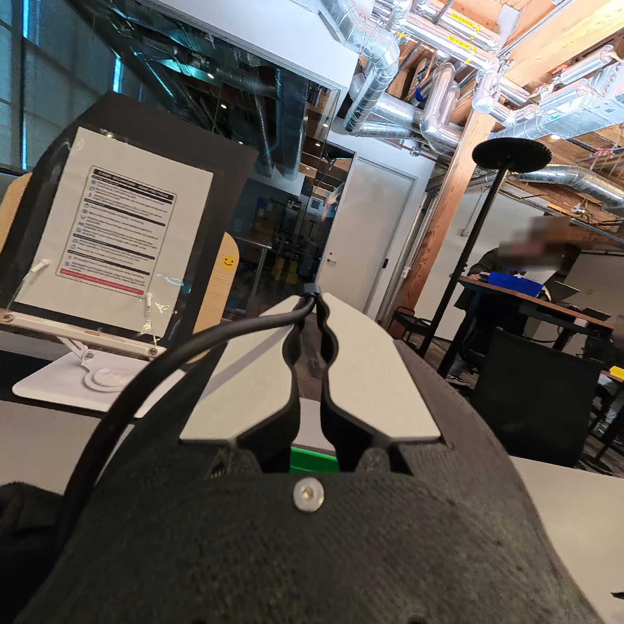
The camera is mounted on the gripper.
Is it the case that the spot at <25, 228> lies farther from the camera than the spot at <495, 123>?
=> No
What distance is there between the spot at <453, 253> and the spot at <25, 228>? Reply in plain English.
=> Roughly 5.56 meters in a straight line.
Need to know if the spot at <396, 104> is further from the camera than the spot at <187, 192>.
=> Yes
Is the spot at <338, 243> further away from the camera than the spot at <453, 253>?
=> No
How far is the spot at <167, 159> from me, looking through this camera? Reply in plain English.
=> The depth is 0.43 meters.
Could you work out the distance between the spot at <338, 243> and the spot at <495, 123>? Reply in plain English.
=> roughly 2.20 meters
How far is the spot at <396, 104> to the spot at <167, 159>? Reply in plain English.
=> It comes to 3.38 meters.
